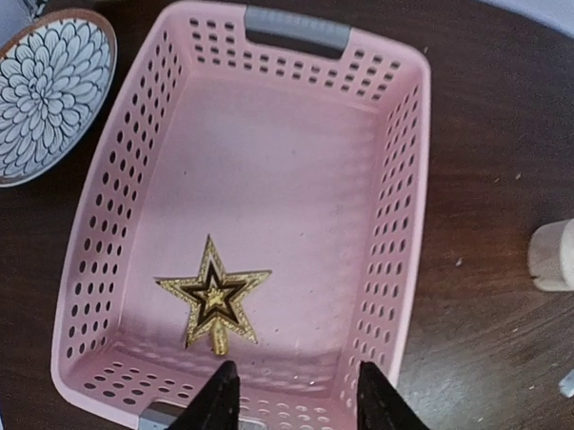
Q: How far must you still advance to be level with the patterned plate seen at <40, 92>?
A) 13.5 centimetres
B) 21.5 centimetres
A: B
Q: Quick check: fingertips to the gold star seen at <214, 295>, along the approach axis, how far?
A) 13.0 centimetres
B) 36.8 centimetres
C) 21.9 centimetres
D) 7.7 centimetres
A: A
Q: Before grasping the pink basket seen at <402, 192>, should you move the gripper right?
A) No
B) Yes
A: B
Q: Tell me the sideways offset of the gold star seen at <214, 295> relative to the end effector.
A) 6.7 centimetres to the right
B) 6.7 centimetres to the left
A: B
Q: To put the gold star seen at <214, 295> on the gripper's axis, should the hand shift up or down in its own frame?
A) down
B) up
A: A
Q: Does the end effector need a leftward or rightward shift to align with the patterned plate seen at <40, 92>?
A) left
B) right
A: A
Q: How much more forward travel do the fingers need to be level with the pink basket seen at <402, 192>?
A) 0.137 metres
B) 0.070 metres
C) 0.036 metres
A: A
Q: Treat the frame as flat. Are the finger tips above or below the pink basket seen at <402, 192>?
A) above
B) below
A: B
